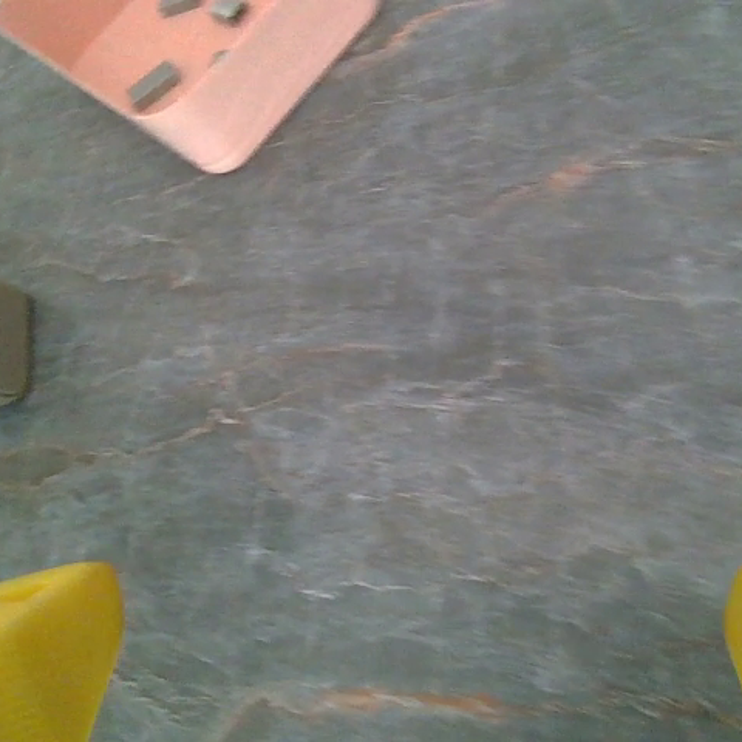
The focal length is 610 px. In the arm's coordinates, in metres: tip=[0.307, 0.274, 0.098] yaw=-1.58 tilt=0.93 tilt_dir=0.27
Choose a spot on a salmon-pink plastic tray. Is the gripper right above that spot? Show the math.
Salmon-pink plastic tray: at (228, 101)
Going straight down, the gripper lands at: (527, 611)
Gap right in the image ≈ -0.099 m
Gap up in the image ≈ 0.185 m
Image right, in the arm's axes = (cos(yaw), sin(yaw)) = (cos(-1.58), sin(-1.58)) = (-0.009, -1.000)
Image up, in the arm's axes = (-sin(yaw), cos(yaw)) = (1.000, -0.009)
Move = gap right × image right + gap up × image up = -0.099 × (-0.009, -1.000) + 0.185 × (1.000, -0.009) = (0.186, 0.097) m
Goal = tip + move = (0.307, 0.274) + (0.186, 0.097) = (0.493, 0.371) m
Length of the move = √(0.186² + 0.097²) = 0.210 m
Lined up (within 0.02 m)? 0.210 ≥ 0.02, so no
